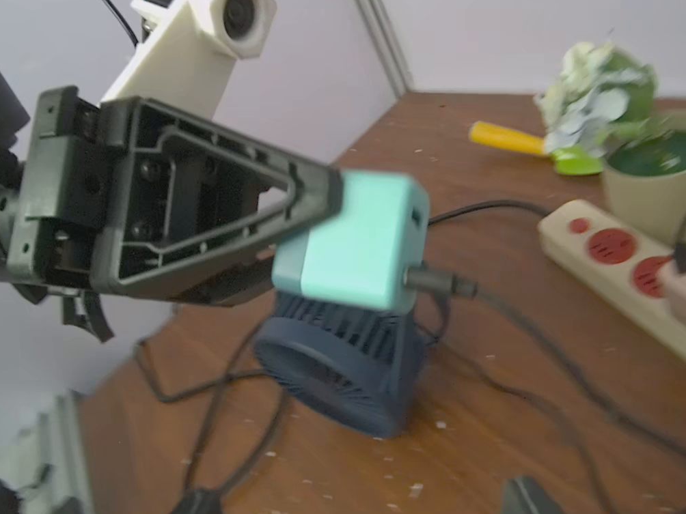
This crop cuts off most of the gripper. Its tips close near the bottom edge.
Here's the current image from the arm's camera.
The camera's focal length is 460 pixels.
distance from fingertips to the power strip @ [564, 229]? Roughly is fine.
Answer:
36 centimeters
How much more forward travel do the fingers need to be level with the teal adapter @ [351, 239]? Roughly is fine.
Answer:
7 centimeters
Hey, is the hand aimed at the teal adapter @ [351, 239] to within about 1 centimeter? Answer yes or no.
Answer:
no
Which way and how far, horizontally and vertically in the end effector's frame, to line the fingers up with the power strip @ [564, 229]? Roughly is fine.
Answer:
right 19 centimeters / down 8 centimeters
